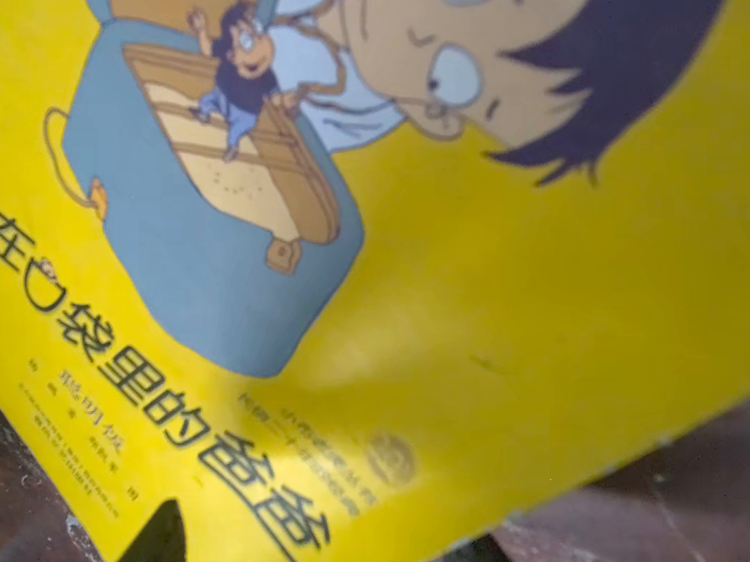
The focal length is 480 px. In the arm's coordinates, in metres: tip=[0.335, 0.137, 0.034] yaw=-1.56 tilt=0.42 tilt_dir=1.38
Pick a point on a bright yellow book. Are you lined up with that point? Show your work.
Bright yellow book: at (562, 312)
Going straight down, the gripper lands at: (317, 513)
Offset right in the image ~ 0.037 m
Offset up in the image ~ 0.050 m
Image right, in the arm's axes = (cos(yaw), sin(yaw)) = (cos(-1.56), sin(-1.56)) = (0.011, -1.000)
Image up, in the arm's axes = (-sin(yaw), cos(yaw)) = (1.000, 0.011)
Move = offset right * image right + offset up * image up = 0.037 * (0.011, -1.000) + 0.050 * (1.000, 0.011) = (0.050, -0.036) m
Target = tip + move = (0.335, 0.137) + (0.050, -0.036) = (0.385, 0.101) m
Distance to move = sqrt(0.050**2 + (-0.036)**2) = 0.062 m
Lined up (within 0.02 m)? 0.062 >= 0.02, so no
